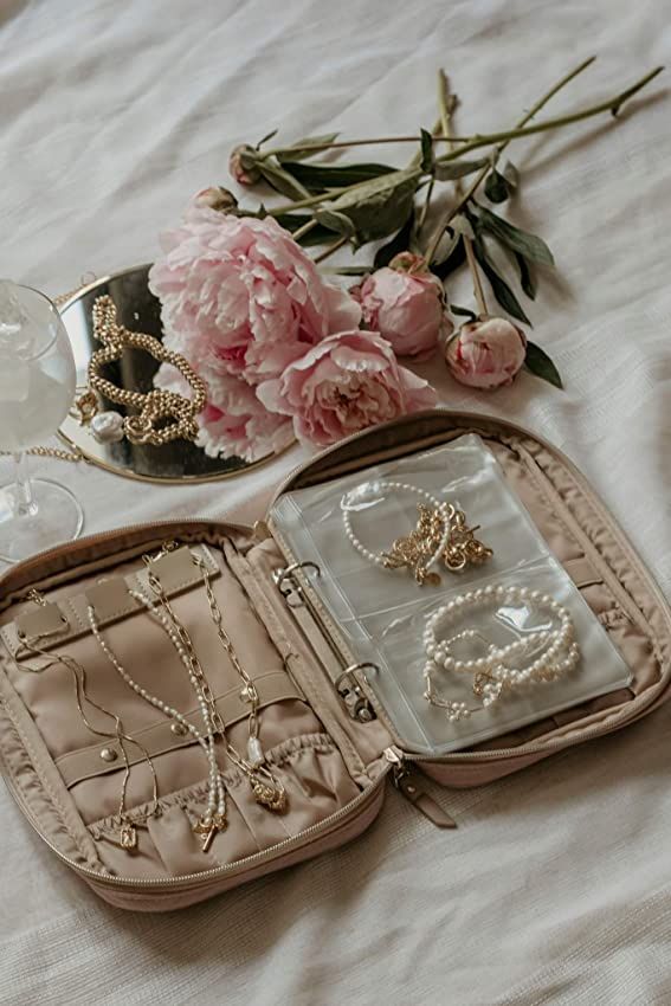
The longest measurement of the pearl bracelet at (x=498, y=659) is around 2.8 inches.
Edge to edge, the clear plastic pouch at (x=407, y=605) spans 4.4 inches.
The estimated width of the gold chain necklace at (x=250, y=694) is 0.9 inches.
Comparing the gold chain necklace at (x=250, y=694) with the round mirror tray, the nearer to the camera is the gold chain necklace.
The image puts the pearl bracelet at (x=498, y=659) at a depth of 35.1 inches.
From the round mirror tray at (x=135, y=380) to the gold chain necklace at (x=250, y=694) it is 9.1 inches.
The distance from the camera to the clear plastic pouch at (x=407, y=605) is 36.1 inches.
